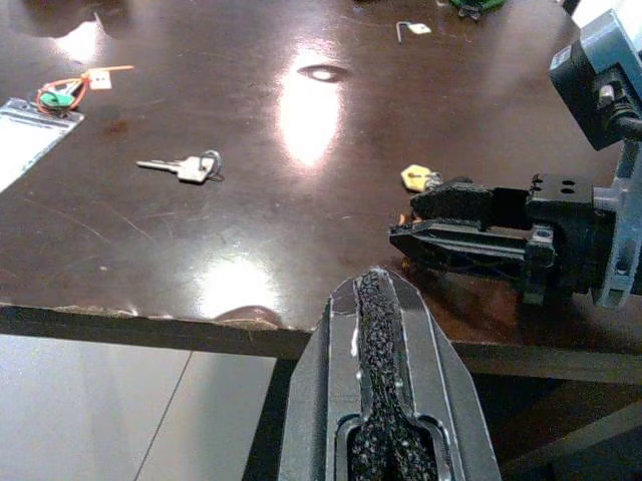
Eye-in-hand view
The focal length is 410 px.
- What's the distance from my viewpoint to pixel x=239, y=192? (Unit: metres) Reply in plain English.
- Relative to the camera, pixel x=239, y=192 sits at a depth of 0.273 metres.
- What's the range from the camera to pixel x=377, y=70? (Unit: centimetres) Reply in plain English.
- Seen from the camera, pixel x=377, y=70 lies at a depth of 39.9 centimetres.
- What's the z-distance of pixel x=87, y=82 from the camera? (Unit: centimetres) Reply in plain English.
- Relative to the camera, pixel x=87, y=82 sits at a depth of 31.2 centimetres.
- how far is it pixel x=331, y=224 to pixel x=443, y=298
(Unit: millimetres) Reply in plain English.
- The Euclidean distance from pixel x=331, y=224 to pixel x=443, y=298 measures 82 millimetres.
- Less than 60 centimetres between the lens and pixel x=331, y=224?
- Yes.
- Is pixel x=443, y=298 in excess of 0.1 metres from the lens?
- Yes.
